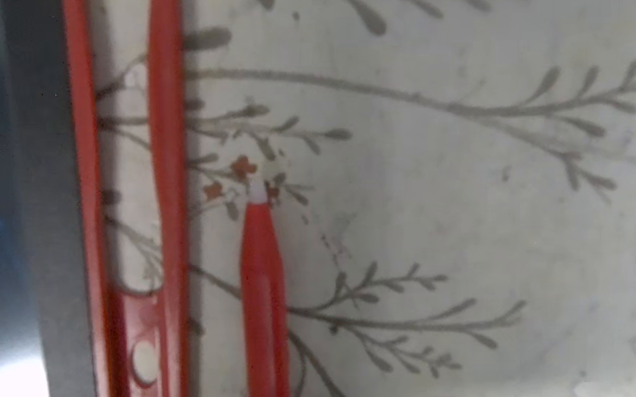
depth at pixel (452, 137):
3 inches.
depth reading for pixel (223, 42):
3 inches.
lens-to-pixel (370, 148) distance:
3 inches.
viewer distance to pixel (466, 300):
4 inches.
